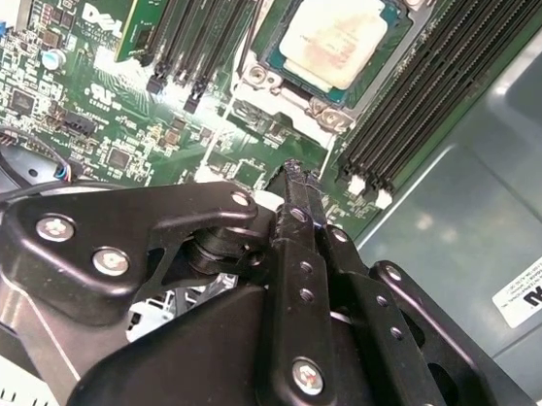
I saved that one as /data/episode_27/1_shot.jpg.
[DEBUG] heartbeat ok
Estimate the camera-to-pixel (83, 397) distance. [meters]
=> 0.050
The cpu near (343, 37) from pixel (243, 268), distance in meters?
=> 0.134
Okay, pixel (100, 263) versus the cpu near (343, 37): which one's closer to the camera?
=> pixel (100, 263)
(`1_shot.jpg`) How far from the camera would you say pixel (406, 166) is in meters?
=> 0.236
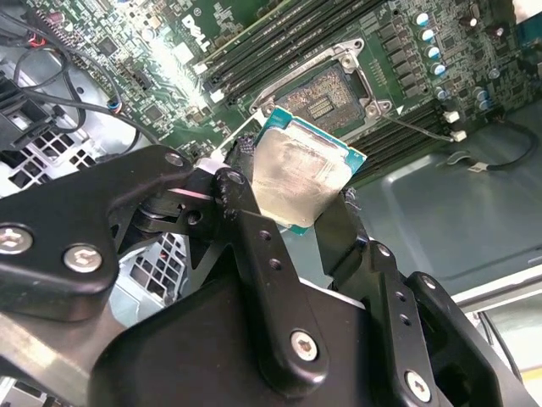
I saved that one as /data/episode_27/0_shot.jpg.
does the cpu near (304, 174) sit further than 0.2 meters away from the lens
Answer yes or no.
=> No
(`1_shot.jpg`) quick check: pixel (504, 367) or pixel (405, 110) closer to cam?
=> pixel (504, 367)
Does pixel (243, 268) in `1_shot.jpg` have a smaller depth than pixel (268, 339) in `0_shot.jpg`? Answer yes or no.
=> No
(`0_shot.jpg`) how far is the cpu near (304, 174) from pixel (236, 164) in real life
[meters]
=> 0.030
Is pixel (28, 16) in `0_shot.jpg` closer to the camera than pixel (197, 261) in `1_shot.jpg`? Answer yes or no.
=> No
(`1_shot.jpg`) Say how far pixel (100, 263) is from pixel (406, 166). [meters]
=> 0.206
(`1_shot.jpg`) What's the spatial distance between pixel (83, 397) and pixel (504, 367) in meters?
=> 0.147
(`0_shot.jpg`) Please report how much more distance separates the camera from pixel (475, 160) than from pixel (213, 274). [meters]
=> 0.176
